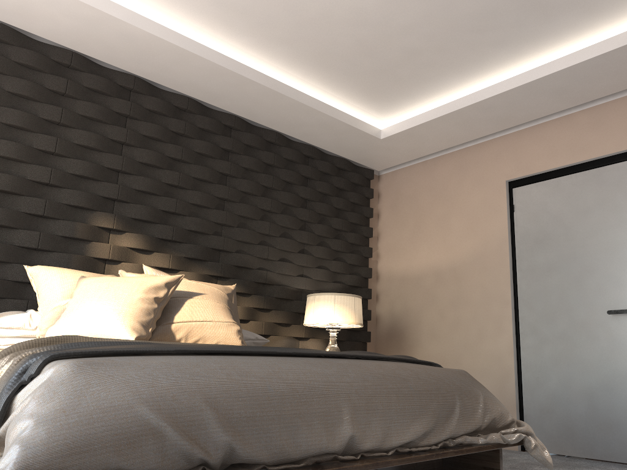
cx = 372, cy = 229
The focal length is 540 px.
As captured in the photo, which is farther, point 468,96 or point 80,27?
point 468,96

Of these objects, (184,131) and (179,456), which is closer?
(179,456)

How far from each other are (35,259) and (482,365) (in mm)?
3190

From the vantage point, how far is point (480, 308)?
173 inches

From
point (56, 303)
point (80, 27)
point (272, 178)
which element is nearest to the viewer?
point (56, 303)

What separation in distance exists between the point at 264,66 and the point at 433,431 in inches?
114

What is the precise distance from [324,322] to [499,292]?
142cm

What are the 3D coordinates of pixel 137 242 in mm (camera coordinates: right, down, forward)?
(-1552, 86, 3552)

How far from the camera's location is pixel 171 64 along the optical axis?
360cm

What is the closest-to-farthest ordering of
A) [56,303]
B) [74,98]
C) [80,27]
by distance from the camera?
[56,303]
[80,27]
[74,98]

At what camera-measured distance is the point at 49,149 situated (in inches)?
128

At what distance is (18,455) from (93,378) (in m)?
0.25

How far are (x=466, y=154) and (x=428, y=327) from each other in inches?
62.0

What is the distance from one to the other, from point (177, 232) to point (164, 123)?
792mm

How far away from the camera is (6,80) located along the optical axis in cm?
317

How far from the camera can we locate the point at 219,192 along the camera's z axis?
408 cm

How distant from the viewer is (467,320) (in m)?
4.46

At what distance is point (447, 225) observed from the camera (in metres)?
4.81

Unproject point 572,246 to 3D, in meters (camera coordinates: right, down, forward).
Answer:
(1.48, 0.12, 4.00)

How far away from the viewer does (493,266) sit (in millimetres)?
4390

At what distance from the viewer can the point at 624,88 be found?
3.78 metres

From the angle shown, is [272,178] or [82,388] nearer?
[82,388]

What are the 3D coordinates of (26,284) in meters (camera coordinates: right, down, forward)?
(-1.99, 0.31, 3.09)
